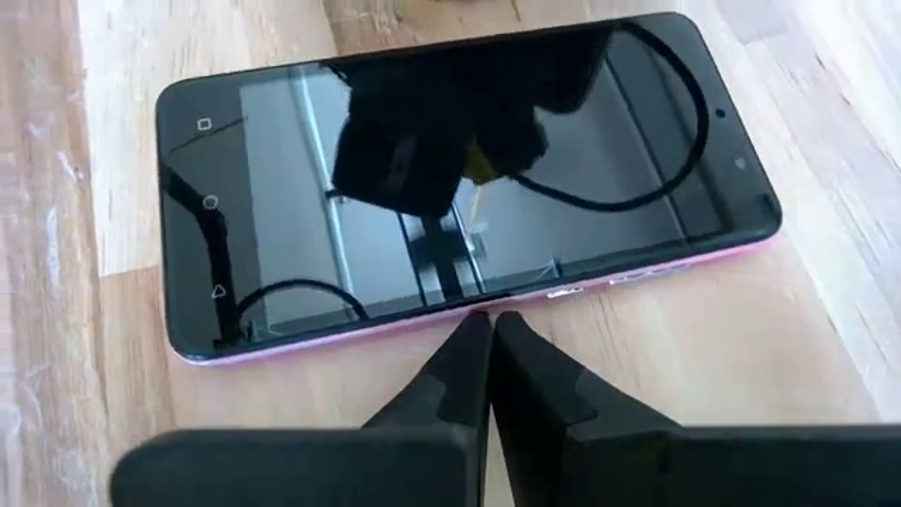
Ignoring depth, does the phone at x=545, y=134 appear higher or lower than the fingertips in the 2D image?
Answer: Higher.
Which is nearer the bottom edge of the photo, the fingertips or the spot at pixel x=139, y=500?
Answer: The spot at pixel x=139, y=500.
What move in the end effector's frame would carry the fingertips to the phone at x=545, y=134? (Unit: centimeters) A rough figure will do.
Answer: right: 2, up: 4 and forward: 4
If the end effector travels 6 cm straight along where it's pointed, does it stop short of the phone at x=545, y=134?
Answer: No.
